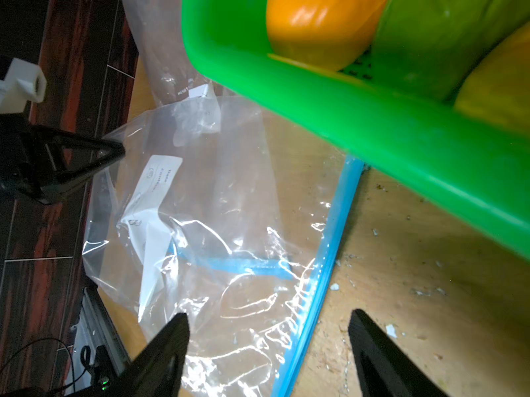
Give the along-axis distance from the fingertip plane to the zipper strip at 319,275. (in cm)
Looks like 5.5 centimetres.
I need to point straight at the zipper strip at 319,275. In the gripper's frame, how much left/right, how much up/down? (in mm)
Move 39 millimetres right and 28 millimetres down.
